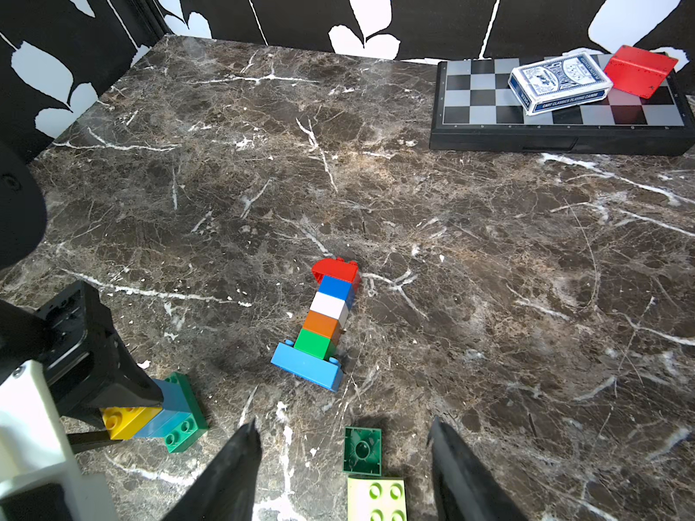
Query: Where along the depth axis is the surface at column 603, row 393, counting from the camera?
Result: 25.7 centimetres.
Query: How far is the surface at column 603, row 393 away from the surface at column 200, row 496?
Result: 32.7 centimetres.
Query: Is it the surface at column 411, row 93 or the surface at column 27, row 436 that's farther from the camera?
Result: The surface at column 411, row 93.
Query: camera to the surface at column 355, row 180 distance pls
Result: 40.7 centimetres.
Query: farther from camera: the surface at column 317, row 87 than the surface at column 200, row 496? (yes/no)
Result: Yes.
Query: Find the distance between the surface at column 27, row 436 and the surface at column 317, row 87.
Result: 53.2 centimetres.
Query: How far away from the viewer does the surface at column 484, row 197 sit?
Result: 36.6 centimetres.
